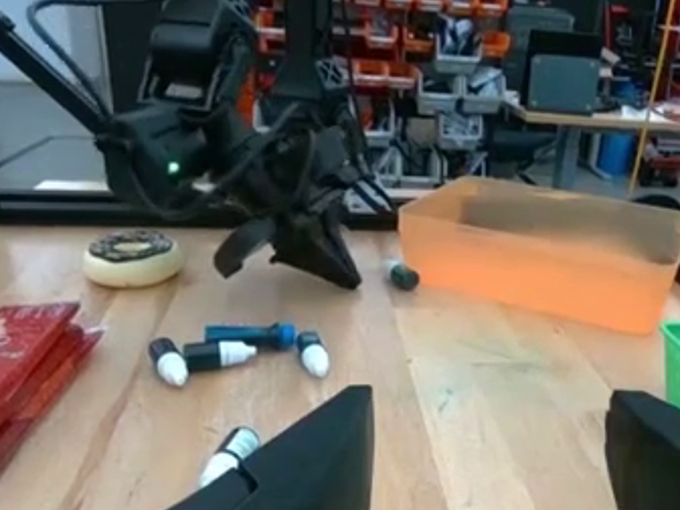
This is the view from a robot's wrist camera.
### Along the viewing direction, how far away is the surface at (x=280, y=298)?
~23.1 inches.

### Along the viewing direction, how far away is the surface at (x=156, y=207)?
~21.0 inches.

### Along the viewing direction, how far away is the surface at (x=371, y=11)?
~89.5 inches.

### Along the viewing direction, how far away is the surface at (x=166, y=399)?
~17.1 inches.

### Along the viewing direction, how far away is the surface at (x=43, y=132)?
~153.3 inches.

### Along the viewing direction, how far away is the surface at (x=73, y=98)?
~27.9 inches.

